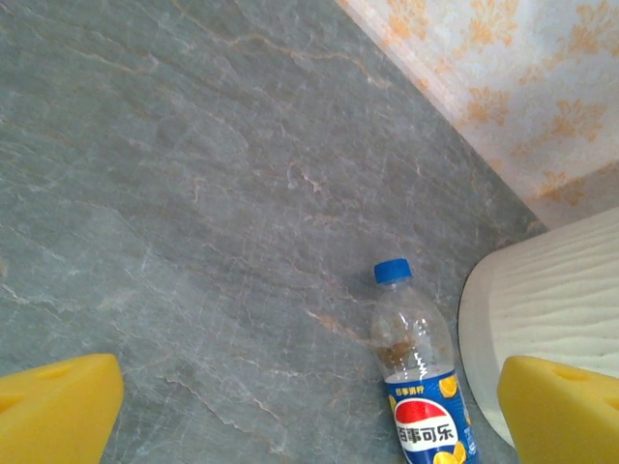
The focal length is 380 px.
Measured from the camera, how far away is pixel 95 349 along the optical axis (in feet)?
0.794

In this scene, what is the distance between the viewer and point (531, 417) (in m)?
0.081

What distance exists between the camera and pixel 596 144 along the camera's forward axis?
42.0cm

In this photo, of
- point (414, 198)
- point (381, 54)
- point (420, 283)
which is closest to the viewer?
point (420, 283)

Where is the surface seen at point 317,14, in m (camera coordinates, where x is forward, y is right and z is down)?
(0.426, 0.015, -0.246)

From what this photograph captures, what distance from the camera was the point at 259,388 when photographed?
0.280 m

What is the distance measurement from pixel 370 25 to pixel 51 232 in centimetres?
41.4

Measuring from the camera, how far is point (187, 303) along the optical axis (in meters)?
0.275

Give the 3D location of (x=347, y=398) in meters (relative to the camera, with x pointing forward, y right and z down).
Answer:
(0.309, 0.035, 0.135)

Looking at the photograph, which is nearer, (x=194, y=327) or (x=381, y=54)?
(x=194, y=327)

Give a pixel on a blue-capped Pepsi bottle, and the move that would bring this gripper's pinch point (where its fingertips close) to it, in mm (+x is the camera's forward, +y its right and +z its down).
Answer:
(418, 387), offset (193, 85, 82)

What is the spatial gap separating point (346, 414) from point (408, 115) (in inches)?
12.91

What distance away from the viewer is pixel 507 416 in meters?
0.092

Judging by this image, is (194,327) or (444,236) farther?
(444,236)

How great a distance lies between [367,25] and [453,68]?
116 millimetres

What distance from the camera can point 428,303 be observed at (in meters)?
0.316

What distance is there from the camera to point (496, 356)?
0.333 meters

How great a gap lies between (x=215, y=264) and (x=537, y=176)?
0.422 metres
